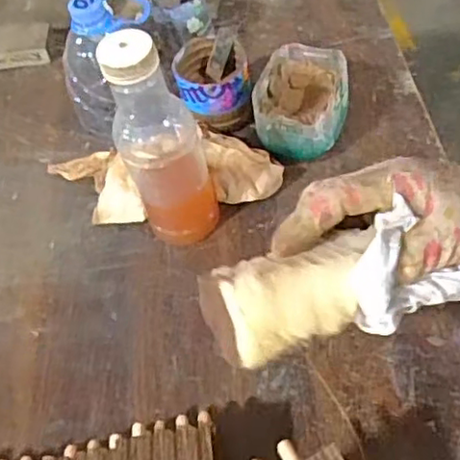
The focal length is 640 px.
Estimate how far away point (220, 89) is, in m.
0.61
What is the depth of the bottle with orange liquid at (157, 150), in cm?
51.4
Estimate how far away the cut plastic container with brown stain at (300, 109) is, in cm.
62.8
